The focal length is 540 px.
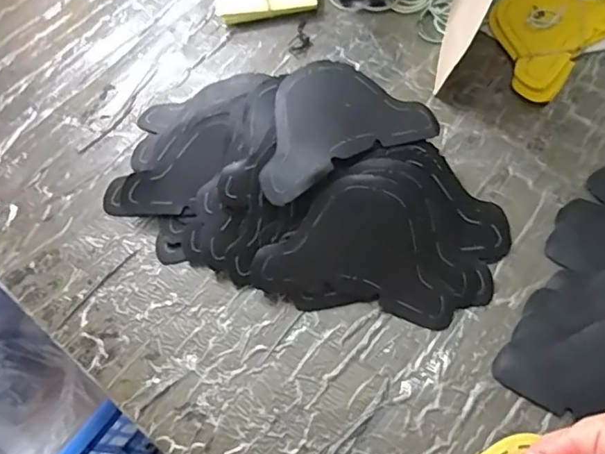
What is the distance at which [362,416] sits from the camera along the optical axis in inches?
13.47

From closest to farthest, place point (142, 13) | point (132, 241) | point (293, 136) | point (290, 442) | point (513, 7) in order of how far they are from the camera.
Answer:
1. point (290, 442)
2. point (293, 136)
3. point (132, 241)
4. point (513, 7)
5. point (142, 13)

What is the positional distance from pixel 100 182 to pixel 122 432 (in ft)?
1.06

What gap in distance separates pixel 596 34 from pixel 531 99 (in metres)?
0.09

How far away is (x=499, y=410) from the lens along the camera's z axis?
13.05 inches

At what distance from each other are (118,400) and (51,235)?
0.468ft

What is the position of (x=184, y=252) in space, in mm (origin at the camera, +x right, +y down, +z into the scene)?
(-85, 18, 405)

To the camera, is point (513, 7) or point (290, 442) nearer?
point (290, 442)

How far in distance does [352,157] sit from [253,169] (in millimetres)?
70

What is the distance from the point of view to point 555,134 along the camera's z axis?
0.41 metres

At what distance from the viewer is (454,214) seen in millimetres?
375

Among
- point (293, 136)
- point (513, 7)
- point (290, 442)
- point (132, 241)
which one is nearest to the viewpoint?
point (290, 442)

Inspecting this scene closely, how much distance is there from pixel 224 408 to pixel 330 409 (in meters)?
0.07

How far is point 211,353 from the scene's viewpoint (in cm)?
37.2

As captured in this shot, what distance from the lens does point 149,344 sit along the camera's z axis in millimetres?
379

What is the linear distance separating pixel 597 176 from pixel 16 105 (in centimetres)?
48.6

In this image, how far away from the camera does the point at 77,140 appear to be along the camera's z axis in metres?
0.47

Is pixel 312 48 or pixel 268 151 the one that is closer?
pixel 268 151

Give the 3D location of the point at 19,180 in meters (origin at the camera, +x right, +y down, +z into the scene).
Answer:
(-0.228, -0.038, 0.455)

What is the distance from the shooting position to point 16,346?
0.81 metres

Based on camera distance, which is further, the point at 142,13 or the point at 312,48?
the point at 142,13

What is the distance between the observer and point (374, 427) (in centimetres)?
33.8

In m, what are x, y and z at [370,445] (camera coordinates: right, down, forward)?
(0.042, 0.133, 0.334)
